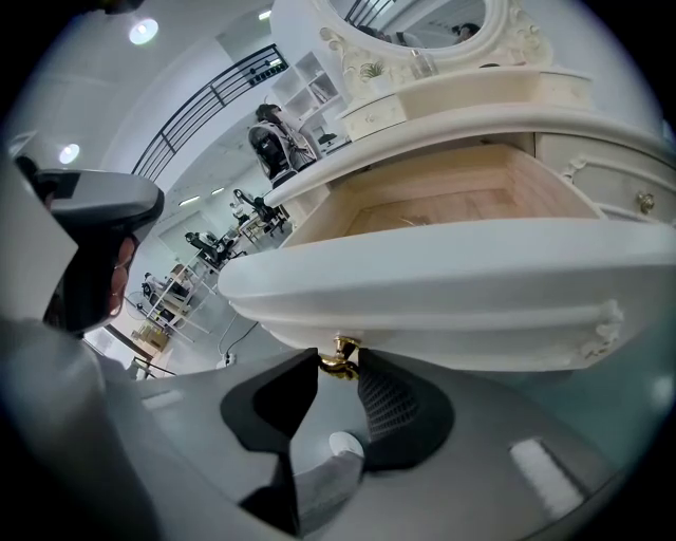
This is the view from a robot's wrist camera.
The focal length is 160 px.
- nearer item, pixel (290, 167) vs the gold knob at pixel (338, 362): The gold knob at pixel (338, 362)
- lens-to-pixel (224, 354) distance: 47.9 in
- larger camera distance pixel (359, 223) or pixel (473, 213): Pixel (359, 223)
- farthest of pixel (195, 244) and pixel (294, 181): Pixel (195, 244)
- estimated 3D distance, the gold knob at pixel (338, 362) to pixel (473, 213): 10.1 in
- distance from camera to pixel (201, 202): 160.9 in
